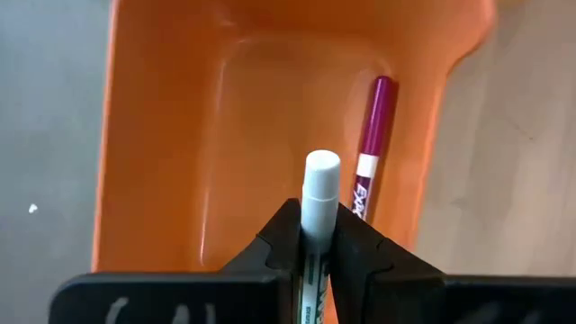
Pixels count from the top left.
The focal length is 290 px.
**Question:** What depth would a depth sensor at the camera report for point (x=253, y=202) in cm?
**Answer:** 19.1

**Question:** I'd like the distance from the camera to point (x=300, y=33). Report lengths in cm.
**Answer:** 16.8

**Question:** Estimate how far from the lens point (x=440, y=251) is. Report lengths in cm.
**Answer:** 18.4

